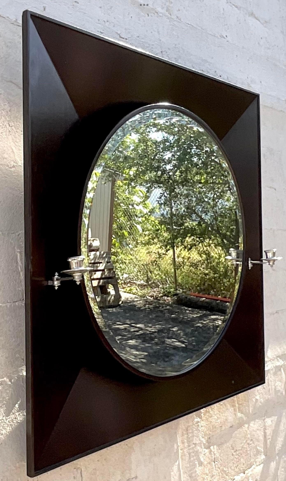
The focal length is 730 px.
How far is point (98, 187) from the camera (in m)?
1.650
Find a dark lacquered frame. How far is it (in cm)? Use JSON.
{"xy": [53, 213], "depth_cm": 159.4}
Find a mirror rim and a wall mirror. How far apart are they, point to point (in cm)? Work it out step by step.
Mirror rim: pixel (80, 244), depth ≈ 161.4 cm
Wall mirror: pixel (134, 243), depth ≈ 173.7 cm
Difference across the image ≈ 11.9 cm
Depth difference = 173.7 − 161.4 = 12.3 cm
Straight-line distance = √(difference across the image² + depth difference²) = √(11.9² + 12.3²) = 17.1 cm
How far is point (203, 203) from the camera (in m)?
1.902
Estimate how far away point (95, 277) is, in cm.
166.0
